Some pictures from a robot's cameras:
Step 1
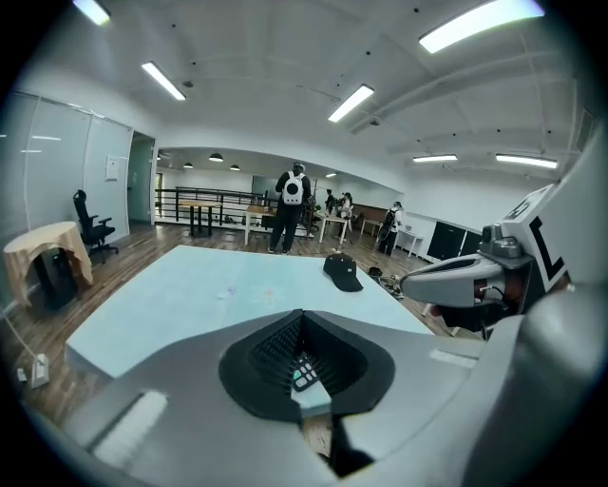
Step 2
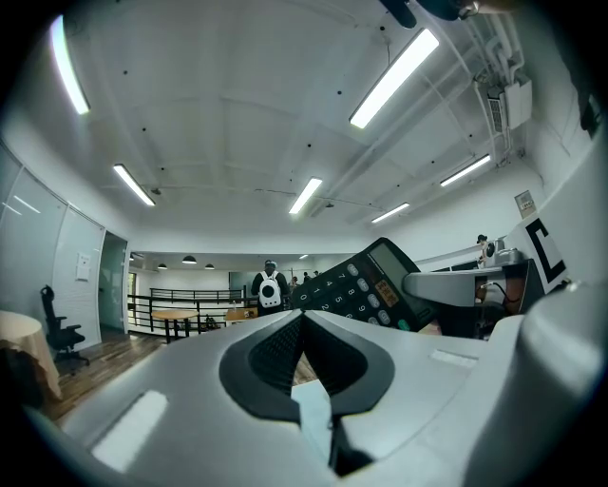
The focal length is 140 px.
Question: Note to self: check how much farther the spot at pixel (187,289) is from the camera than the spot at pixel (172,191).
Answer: 257 cm

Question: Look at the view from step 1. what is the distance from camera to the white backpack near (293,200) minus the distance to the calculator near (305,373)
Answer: 198 cm

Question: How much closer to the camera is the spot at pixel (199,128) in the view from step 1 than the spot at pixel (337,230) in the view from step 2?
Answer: 258 cm

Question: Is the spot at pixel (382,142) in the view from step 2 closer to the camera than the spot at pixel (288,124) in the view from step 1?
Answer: Yes

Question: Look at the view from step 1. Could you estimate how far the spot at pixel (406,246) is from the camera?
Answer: 501 cm

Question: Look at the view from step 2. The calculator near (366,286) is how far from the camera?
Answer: 14 cm

